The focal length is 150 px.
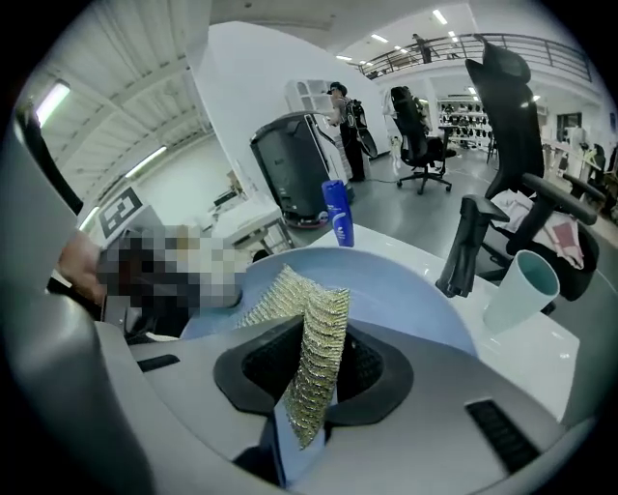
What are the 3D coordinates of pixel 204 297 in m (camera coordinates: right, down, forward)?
(-0.097, 0.044, 0.105)

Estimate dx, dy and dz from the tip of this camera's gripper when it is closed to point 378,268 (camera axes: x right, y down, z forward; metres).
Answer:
(0.071, -0.030, 0.037)

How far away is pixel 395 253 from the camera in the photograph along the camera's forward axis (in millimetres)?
322

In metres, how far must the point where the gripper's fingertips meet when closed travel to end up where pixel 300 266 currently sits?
0.06

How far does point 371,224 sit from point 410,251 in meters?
1.07

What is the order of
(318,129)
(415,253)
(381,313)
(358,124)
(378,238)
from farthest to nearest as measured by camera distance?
(358,124), (318,129), (378,238), (415,253), (381,313)

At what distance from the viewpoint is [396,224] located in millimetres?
1202

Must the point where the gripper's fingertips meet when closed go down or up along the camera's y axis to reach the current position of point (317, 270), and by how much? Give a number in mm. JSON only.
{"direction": "up", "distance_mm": 27}

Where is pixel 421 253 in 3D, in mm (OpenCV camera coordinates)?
(239, 17, 289)

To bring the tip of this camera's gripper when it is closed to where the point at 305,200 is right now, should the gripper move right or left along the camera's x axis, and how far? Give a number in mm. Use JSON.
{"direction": "left", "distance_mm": 88}

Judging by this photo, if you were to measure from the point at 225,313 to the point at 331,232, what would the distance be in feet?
1.27

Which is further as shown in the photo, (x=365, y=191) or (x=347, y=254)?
(x=365, y=191)

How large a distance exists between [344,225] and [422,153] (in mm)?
1543

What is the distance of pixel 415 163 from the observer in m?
1.29

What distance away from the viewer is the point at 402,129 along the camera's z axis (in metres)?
1.16

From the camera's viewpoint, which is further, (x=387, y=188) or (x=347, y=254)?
(x=387, y=188)

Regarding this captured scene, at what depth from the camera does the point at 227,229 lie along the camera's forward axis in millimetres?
803

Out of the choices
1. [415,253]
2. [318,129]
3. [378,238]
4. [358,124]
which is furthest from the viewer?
[358,124]

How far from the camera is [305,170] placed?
3.877 feet

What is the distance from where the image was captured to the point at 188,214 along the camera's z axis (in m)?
3.02

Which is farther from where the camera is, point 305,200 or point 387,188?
point 387,188

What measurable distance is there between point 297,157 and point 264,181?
1.821 ft

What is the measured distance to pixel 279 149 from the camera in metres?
1.06

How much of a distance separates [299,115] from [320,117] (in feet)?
0.78

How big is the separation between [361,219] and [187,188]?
4.07 meters

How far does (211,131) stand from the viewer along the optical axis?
2576 mm

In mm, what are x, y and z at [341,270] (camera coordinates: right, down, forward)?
(28, 26, 158)
